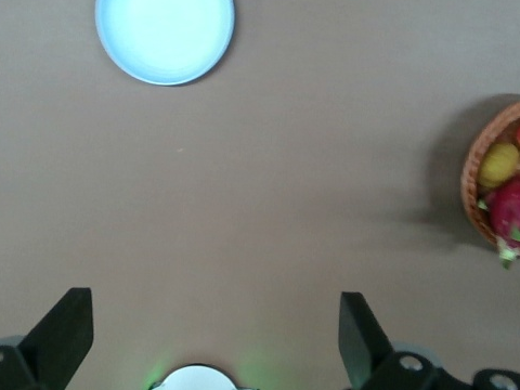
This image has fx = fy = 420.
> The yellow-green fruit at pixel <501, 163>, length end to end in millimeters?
70 mm
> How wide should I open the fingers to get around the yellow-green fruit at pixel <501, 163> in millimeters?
49 mm
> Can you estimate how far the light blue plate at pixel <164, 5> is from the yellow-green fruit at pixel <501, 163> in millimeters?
537 mm
